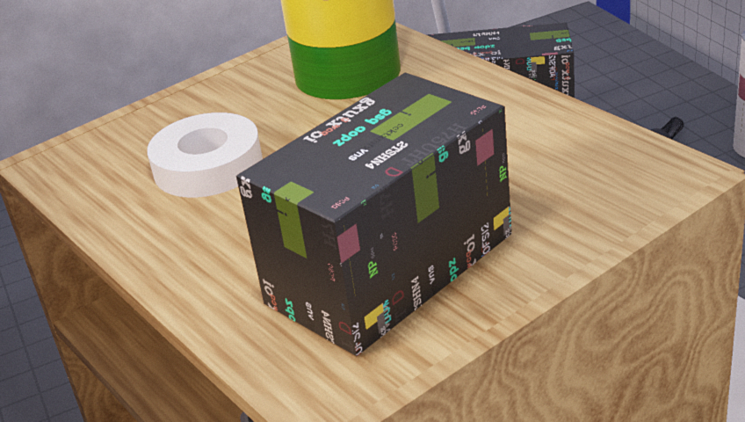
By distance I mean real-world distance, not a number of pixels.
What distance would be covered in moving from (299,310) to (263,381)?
0.141 ft

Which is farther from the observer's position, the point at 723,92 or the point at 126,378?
the point at 723,92

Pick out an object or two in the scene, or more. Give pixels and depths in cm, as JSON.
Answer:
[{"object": "box", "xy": [378, 208], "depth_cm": 52.2}]

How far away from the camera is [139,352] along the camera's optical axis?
0.774m

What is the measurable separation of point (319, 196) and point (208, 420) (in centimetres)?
25.0

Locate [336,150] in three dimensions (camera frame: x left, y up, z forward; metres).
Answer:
(0.018, 0.030, 0.552)

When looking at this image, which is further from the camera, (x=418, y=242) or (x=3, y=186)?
(x=3, y=186)

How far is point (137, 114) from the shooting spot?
2.565ft

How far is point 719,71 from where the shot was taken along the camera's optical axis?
1412mm

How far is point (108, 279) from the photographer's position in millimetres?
635

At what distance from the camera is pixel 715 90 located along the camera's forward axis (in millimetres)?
1253

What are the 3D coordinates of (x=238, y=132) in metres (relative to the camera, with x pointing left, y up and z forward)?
(0.085, 0.050, 0.707)

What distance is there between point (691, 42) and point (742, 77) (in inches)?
14.47

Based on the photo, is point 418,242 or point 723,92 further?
point 723,92

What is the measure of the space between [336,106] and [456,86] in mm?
83

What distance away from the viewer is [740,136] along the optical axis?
1124mm

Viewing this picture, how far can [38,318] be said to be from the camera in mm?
1054

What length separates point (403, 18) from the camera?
1368mm
